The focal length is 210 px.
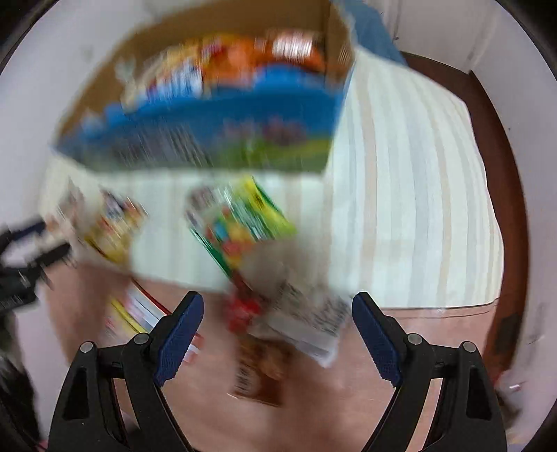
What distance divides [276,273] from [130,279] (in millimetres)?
198

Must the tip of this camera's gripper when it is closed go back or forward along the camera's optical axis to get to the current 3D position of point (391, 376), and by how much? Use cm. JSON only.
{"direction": "back", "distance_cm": 7.1}

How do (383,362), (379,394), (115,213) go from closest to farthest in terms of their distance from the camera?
(383,362) < (379,394) < (115,213)

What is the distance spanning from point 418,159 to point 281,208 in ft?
0.530

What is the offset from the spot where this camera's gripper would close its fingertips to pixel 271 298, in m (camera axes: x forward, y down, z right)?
(0.076, 0.025, -0.007)

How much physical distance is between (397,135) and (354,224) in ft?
0.389

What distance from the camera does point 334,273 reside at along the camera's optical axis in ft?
0.641

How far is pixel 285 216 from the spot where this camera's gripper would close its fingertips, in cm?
9.3

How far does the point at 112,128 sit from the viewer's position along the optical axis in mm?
112

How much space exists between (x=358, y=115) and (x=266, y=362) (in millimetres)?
294

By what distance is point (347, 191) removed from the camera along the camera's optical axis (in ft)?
0.648

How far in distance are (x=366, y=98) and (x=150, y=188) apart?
0.284 m

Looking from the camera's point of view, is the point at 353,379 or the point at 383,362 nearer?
the point at 383,362

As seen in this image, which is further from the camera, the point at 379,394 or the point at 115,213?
the point at 115,213

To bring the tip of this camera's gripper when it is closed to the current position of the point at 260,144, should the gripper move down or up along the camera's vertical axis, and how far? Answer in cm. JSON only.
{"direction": "up", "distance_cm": 10.4}

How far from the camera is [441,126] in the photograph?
0.615 ft

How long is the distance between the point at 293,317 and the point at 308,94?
190mm

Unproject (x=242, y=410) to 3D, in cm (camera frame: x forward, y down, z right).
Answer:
(20.7, 22.9, -4.7)

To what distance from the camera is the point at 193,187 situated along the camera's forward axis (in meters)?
0.216

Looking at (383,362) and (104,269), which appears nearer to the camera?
(383,362)

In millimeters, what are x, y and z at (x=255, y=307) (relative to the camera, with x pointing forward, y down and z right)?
(207, 73, -22)

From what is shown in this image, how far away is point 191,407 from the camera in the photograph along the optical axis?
0.713 ft

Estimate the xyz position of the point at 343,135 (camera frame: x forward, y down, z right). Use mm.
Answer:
(202, -105, 69)

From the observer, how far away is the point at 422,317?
177 mm

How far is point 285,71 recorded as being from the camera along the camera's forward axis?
197 mm

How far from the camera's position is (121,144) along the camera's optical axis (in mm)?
143

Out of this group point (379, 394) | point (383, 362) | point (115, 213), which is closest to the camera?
point (383, 362)
